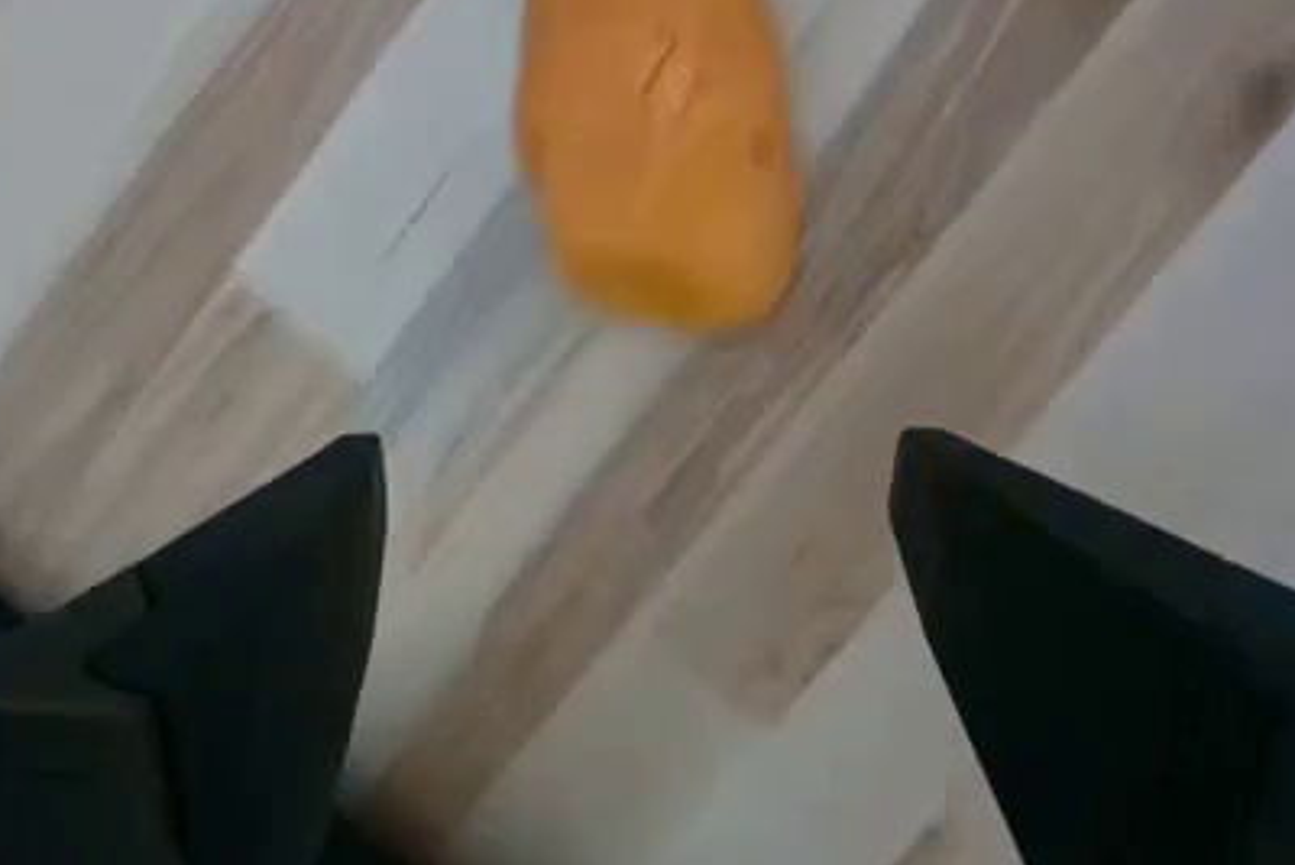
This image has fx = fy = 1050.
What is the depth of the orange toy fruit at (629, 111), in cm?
20.5
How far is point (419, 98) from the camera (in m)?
0.26
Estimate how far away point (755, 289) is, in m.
0.21
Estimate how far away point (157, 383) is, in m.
0.27
